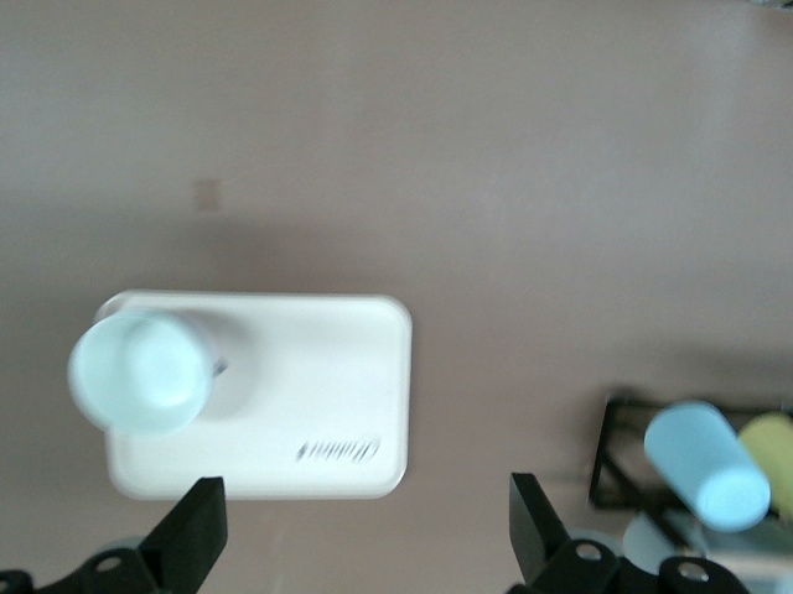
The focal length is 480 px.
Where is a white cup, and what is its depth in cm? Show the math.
Location: (139, 371)
Opposite edges: (93, 326), (189, 423)
Apparent size = sqrt((189 - 93)^2 + (423 - 326)^2) = 136 px
True size ≈ 12.1 cm
Depth = focal length * true size / apparent size = 480 * 12.1 / 136 = 42.7 cm
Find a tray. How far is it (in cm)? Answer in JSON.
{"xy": [322, 371], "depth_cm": 50.0}
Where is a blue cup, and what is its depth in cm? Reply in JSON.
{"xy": [706, 464], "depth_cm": 39.0}
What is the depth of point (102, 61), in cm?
42.9
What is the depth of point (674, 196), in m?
0.485
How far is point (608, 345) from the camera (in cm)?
51.5
